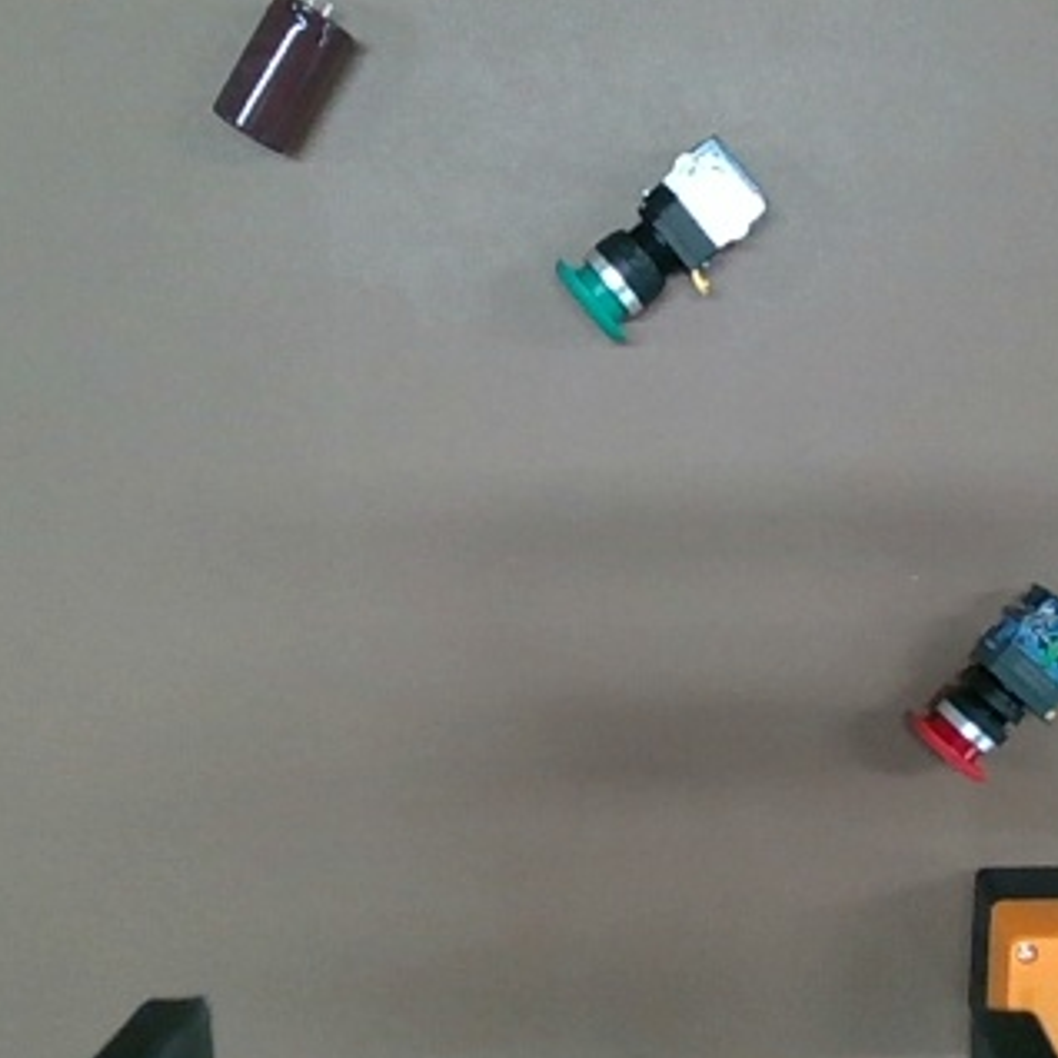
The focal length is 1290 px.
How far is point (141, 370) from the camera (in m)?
0.510
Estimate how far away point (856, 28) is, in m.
0.483
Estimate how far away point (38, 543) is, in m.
0.525
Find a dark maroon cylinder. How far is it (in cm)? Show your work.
Pixel: (297, 54)
Edges: (251, 138), (323, 7)
Size in the image = sqrt((323 - 251)^2 + (138 - 7)^2) = 149 px
True size ≈ 5.3 cm
Distance from the camera = focal length * true size / size in the image = 1290 * 5.3 / 149 = 45.9 cm
